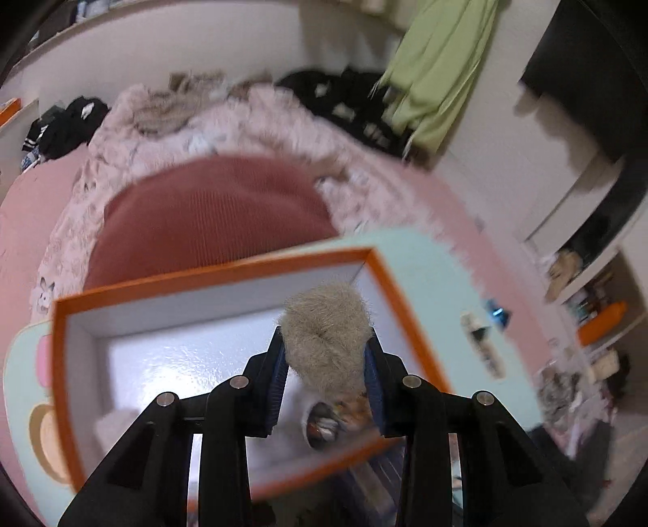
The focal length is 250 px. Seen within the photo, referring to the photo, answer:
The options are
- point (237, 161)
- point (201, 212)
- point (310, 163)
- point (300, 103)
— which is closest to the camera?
point (201, 212)

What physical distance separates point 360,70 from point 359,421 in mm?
1317

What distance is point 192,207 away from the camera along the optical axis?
21.9 centimetres

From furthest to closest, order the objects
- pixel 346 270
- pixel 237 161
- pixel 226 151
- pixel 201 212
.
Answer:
1. pixel 226 151
2. pixel 237 161
3. pixel 201 212
4. pixel 346 270

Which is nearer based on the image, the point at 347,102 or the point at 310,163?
the point at 310,163

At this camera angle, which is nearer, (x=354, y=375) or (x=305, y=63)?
(x=354, y=375)

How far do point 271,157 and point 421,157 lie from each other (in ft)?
2.781

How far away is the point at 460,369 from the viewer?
8.46 inches

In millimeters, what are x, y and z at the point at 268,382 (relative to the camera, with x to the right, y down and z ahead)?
(-19, 39, 80)

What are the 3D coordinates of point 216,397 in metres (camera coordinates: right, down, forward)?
(-0.035, 0.041, 0.069)

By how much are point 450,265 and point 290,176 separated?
247 mm

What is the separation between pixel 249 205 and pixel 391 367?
0.217m

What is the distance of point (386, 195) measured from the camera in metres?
0.621

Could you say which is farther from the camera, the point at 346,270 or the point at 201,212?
the point at 201,212

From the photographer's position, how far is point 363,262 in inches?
7.48

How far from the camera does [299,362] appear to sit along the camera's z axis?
0.113 meters

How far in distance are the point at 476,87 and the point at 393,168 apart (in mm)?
511

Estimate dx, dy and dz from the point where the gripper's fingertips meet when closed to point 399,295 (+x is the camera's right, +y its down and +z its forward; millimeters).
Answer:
(53, -18, 33)

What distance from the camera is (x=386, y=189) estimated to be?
2.079ft

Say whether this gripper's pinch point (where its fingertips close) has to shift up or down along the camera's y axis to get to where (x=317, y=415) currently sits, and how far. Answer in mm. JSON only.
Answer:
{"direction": "down", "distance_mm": 66}

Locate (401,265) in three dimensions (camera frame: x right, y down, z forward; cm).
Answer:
(9.2, -0.7, 27.8)

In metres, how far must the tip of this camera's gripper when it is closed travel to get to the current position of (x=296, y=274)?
0.060

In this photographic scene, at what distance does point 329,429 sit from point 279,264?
12.0 centimetres

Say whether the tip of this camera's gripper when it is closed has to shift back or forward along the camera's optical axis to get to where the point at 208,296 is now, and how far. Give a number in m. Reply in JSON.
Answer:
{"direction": "forward", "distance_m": 0.024}

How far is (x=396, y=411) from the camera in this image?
68 millimetres

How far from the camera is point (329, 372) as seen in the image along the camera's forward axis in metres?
0.111

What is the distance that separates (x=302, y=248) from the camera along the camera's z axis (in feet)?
0.834
